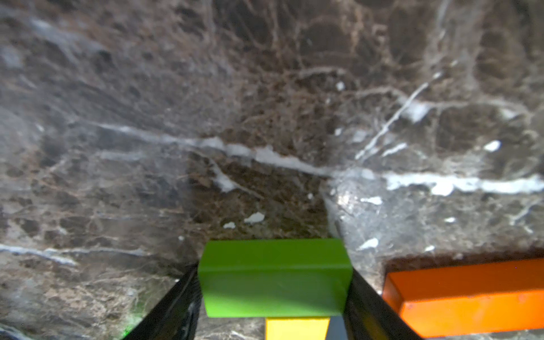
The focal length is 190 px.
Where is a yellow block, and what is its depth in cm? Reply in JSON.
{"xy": [295, 328], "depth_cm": 8.8}
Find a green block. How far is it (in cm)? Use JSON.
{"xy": [261, 278], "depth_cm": 7.3}
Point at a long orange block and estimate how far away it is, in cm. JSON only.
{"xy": [488, 298], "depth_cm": 8.0}
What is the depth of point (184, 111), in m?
0.06
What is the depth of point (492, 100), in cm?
6.3
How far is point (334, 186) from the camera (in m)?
0.07
